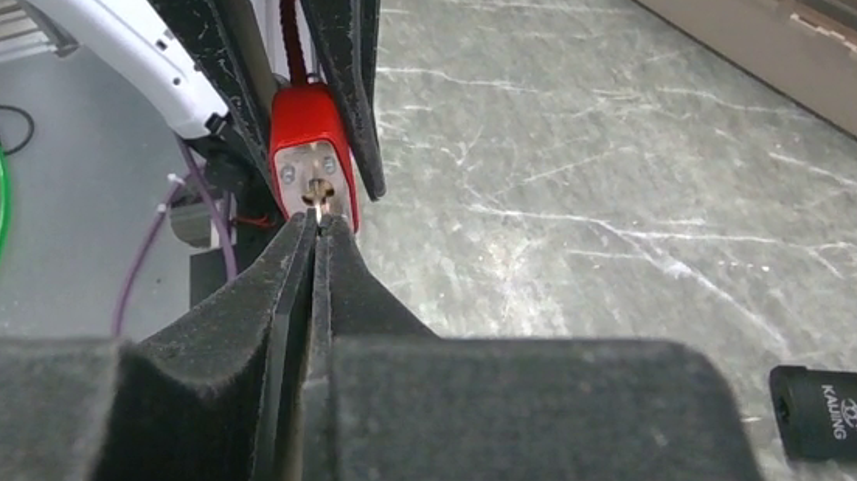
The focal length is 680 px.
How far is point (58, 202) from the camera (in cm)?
67.8
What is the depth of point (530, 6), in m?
0.69
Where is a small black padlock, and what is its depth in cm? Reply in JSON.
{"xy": [822, 399], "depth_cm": 42.4}
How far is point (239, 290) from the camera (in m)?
0.10
